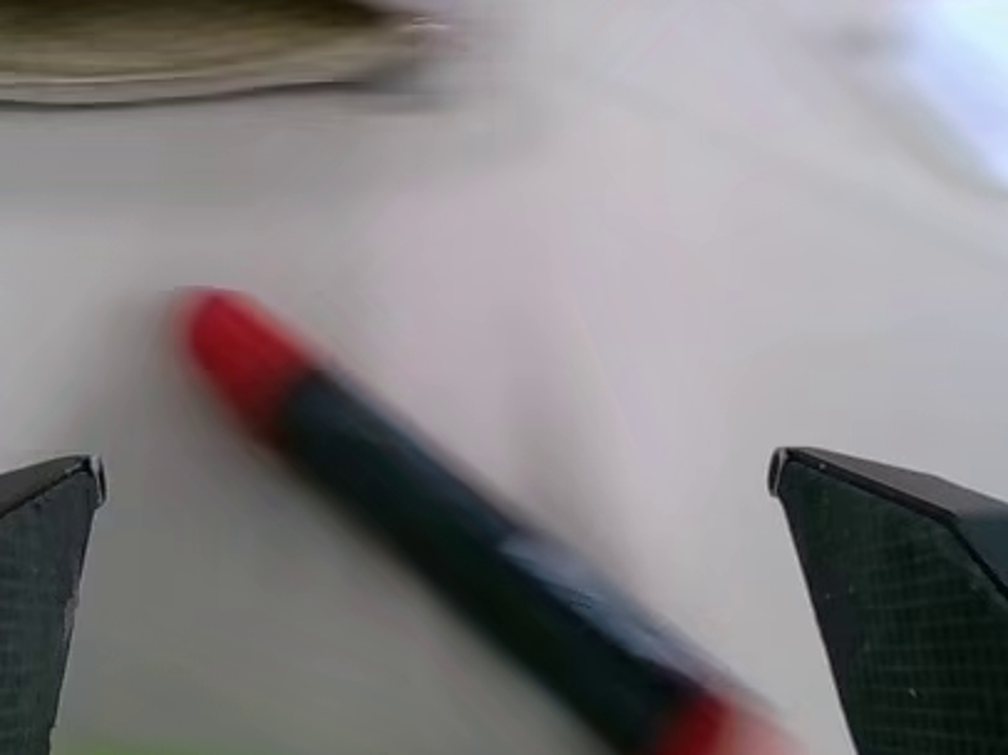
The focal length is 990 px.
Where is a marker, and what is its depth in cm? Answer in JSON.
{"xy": [669, 714], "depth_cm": 13.6}
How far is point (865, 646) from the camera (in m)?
0.085
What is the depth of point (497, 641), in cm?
15.3
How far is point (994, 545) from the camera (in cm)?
7.1
